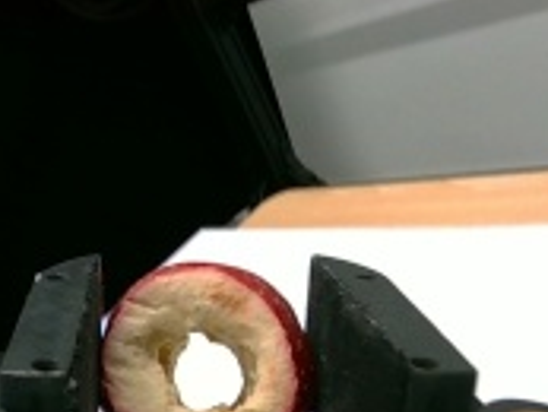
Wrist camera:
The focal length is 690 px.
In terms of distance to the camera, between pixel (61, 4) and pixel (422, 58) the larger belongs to pixel (422, 58).
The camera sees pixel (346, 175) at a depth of 1.9 meters.
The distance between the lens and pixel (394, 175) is 1.8 meters.
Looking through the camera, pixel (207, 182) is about 1.7 meters away.
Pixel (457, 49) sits 1.6 meters from the camera.
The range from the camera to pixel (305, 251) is 0.5 meters.
